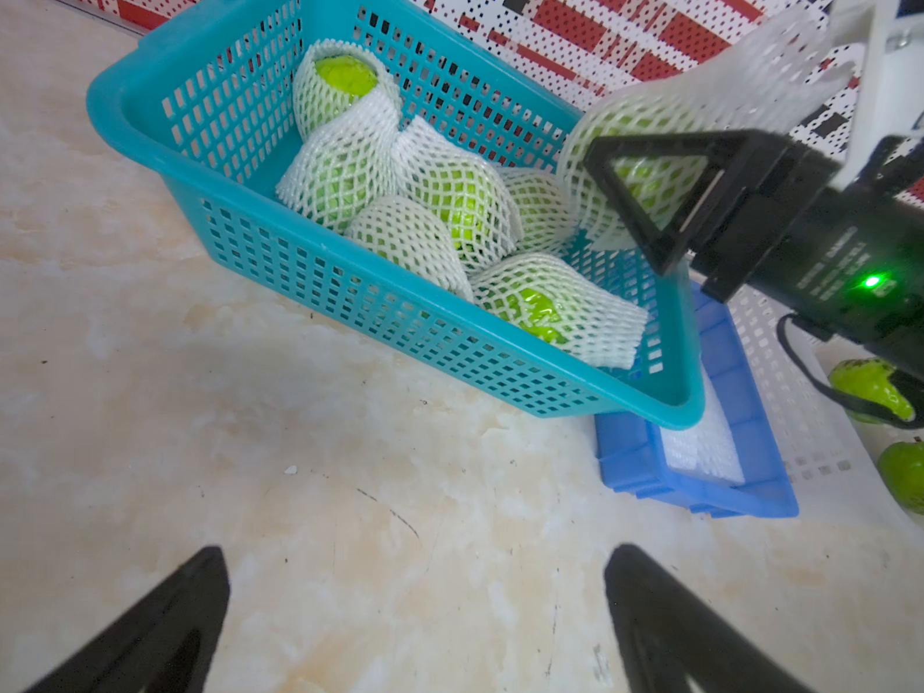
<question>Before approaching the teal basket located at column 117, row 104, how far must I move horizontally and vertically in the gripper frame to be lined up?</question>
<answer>Move 13 centimetres left and 10 centimetres up.</answer>
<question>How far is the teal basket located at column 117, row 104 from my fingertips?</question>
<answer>It's 21 centimetres.</answer>
